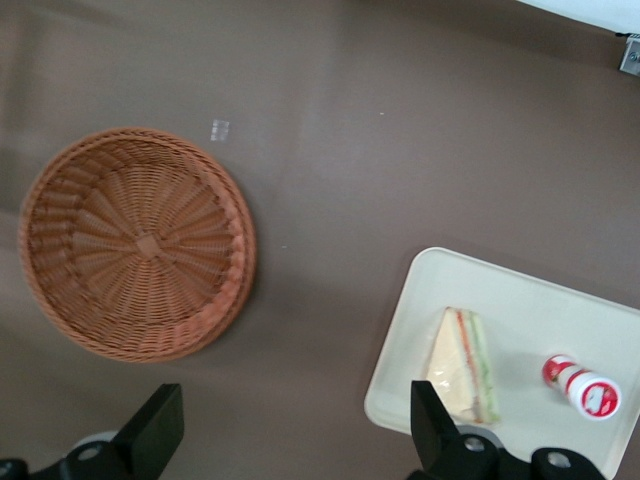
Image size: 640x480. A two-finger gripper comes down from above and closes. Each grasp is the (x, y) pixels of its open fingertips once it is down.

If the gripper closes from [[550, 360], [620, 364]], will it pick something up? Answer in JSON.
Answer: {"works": false, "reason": "slips"}

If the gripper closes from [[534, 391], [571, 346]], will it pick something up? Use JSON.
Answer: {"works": false, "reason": "misses"}

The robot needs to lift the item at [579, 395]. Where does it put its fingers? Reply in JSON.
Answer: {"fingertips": [[564, 411], [599, 364]]}

